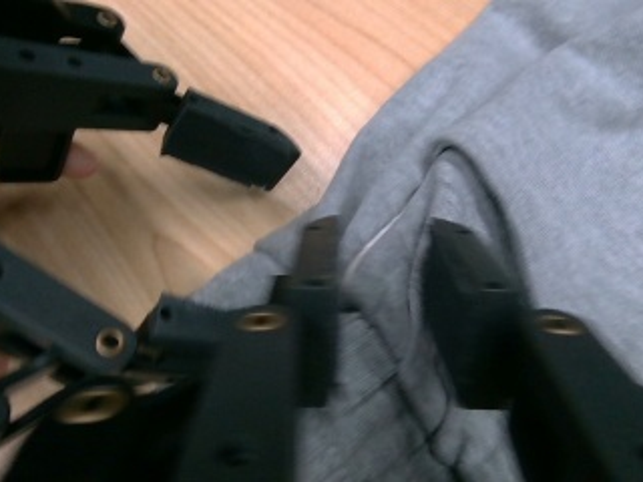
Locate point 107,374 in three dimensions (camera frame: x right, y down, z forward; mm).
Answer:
(-32, 20, 68)

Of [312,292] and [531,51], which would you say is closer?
[312,292]

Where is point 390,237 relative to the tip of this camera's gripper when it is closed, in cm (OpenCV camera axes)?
(0.3, -0.7, 0.6)

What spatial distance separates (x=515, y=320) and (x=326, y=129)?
0.126 m

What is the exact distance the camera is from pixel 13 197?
0.551ft

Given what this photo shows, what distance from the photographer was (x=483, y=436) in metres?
0.098

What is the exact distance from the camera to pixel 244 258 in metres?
0.139

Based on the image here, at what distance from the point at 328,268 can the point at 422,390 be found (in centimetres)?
4.4

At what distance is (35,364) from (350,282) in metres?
0.068

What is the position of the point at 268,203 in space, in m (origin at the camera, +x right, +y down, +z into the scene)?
(-0.019, -0.014, 0.164)

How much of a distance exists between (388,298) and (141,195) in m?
0.105

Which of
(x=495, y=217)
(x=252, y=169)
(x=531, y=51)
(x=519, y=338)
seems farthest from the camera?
(x=531, y=51)

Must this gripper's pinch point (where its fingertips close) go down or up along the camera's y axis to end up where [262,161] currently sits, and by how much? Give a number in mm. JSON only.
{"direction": "up", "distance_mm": 33}

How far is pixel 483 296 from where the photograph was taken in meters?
0.071

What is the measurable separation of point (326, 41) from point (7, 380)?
17.9cm

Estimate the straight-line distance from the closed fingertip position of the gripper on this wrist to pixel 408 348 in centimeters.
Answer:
2.2

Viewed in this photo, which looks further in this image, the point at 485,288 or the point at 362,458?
the point at 362,458

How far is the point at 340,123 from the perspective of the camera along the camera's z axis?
17.8 centimetres

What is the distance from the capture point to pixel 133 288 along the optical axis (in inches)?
6.00

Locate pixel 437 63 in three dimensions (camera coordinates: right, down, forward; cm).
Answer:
(4.6, -7.1, 17.2)

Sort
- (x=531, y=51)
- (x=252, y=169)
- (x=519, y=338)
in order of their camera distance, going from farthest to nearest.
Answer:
(x=531, y=51)
(x=252, y=169)
(x=519, y=338)

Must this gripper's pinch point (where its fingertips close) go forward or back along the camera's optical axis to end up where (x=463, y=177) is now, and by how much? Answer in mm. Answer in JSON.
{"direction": "forward", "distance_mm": 19}

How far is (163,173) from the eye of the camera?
17.1cm

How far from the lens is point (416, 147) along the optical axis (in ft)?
0.463

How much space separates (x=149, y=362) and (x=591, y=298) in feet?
0.392

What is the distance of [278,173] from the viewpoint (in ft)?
0.508

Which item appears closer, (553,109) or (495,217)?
(495,217)
